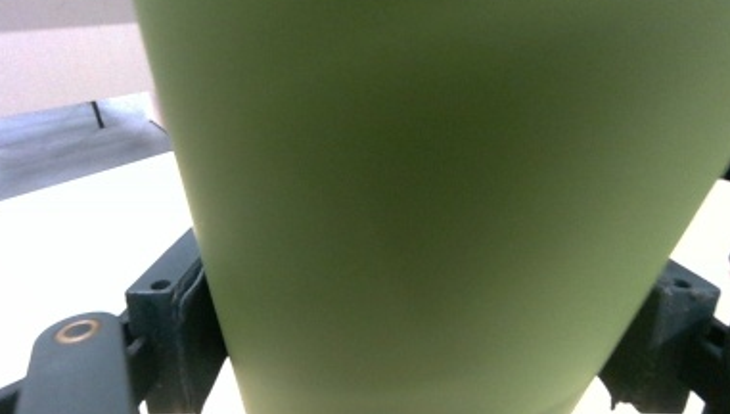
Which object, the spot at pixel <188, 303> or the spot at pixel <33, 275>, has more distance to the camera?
The spot at pixel <33, 275>.
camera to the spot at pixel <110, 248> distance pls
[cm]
30.0 cm.
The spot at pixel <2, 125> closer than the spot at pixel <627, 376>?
No.
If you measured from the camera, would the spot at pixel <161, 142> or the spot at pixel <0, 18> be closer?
The spot at pixel <0, 18>.
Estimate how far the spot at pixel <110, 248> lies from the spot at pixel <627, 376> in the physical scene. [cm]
32.4 cm.
